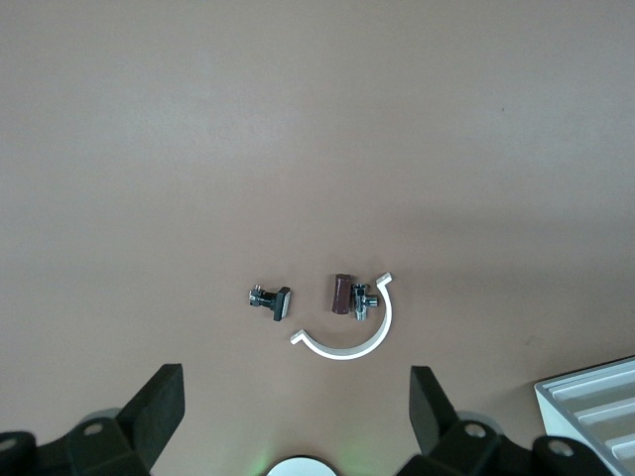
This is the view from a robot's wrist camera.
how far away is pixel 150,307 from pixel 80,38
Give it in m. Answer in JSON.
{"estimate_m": 0.43}
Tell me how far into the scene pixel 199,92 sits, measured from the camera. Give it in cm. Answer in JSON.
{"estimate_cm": 58}
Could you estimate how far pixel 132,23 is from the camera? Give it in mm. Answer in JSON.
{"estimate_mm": 566}
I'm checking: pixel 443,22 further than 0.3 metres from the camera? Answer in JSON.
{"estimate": true}
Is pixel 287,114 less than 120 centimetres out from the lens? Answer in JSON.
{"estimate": true}
